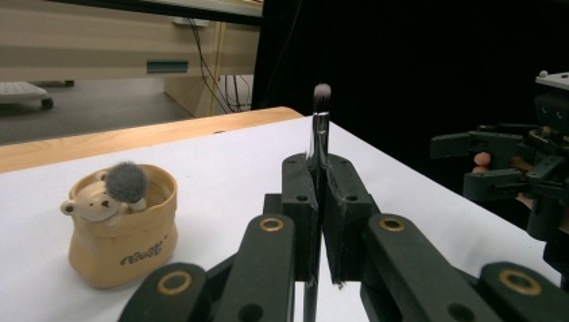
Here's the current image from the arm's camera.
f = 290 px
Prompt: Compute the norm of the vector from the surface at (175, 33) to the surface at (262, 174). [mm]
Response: 1263 mm

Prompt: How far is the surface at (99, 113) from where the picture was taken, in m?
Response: 1.656 m

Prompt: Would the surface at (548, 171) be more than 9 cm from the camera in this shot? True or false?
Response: true

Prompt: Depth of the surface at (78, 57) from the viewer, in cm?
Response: 120.4 cm

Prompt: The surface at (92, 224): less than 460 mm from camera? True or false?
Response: true

